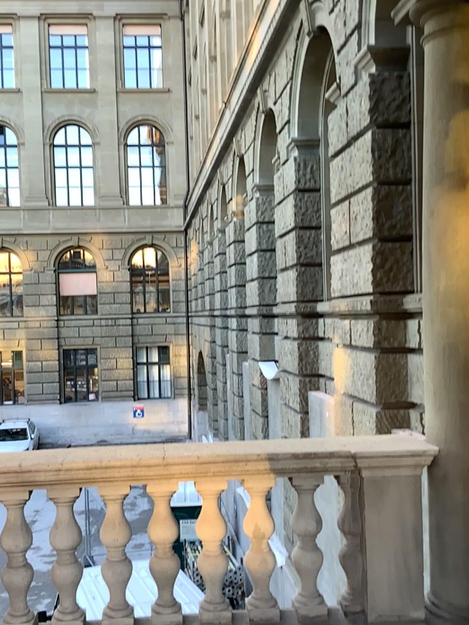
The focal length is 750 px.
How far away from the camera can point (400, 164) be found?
3675 mm

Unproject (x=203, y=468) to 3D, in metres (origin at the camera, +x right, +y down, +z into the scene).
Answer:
(-0.14, 0.70, 3.37)

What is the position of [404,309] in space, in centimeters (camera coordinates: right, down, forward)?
(83, -1, 369)

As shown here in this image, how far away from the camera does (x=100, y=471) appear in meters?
3.32

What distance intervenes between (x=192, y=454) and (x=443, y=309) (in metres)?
1.37

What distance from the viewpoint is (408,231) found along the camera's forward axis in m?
3.66

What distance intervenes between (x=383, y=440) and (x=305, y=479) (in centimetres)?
40

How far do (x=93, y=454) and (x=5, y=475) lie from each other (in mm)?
397

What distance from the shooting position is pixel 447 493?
3.60 metres

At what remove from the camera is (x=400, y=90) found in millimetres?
3658

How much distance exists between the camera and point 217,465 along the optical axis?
3378mm

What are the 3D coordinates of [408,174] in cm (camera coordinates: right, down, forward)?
(83, -66, 364)

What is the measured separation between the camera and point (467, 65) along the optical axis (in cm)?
349

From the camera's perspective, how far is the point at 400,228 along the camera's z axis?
3687 millimetres

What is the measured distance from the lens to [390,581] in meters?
3.47
